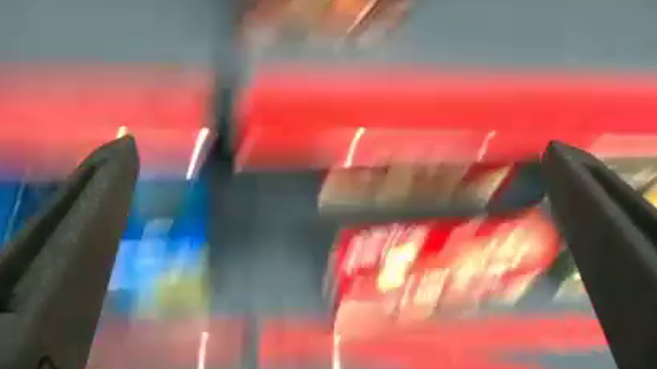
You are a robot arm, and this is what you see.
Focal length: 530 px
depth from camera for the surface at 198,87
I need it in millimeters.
280 mm
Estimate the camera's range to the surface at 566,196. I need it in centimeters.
11.5 cm
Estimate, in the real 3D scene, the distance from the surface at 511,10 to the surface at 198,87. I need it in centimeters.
19.7 cm
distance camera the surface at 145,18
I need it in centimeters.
28.4 cm
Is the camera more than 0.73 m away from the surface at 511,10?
No
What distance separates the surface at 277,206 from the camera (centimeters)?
66.0 cm
